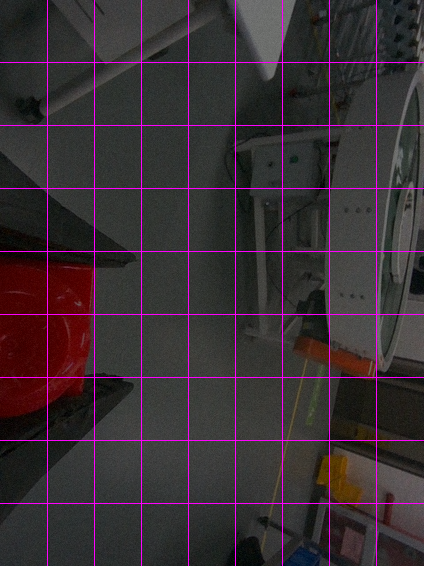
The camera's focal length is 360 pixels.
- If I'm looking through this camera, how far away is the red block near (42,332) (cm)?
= 6.7
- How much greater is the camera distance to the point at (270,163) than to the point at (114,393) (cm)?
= 170.4
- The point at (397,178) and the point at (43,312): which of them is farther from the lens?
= point at (397,178)
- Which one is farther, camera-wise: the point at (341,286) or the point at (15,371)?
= point at (341,286)
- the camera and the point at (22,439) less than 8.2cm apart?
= Yes
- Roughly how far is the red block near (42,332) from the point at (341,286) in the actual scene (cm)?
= 167.5
